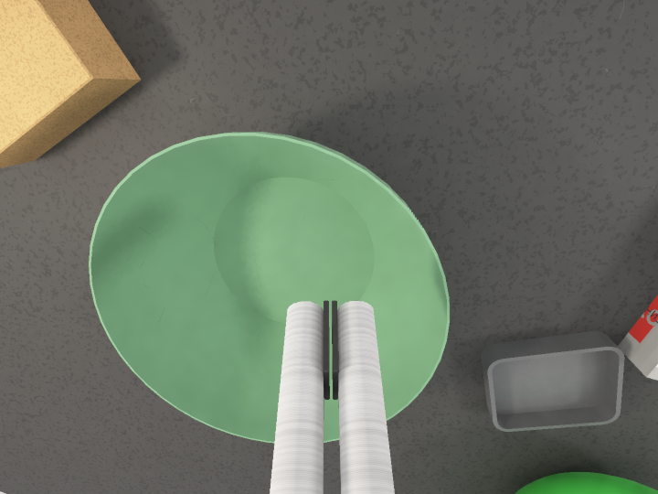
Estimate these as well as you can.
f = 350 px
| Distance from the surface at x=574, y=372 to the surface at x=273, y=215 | 23.6 centimeters |
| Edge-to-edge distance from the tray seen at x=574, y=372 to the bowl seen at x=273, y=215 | 7.5 centimeters |
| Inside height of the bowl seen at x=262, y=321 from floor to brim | 7.0 centimeters |
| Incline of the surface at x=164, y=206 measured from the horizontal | 64 degrees |
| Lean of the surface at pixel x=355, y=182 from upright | 32 degrees |
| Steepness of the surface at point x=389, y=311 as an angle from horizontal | 56 degrees |
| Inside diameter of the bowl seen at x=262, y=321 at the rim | 17.3 centimeters |
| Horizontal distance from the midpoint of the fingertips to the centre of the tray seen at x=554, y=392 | 18.3 centimeters |
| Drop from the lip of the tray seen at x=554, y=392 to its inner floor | 1.3 centimeters |
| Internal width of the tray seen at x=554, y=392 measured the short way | 6.4 centimeters |
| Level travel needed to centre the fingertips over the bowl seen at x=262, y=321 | 4.4 centimeters |
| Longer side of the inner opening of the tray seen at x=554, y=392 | 7.7 centimeters |
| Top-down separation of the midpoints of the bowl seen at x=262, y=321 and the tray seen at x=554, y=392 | 20.1 centimeters |
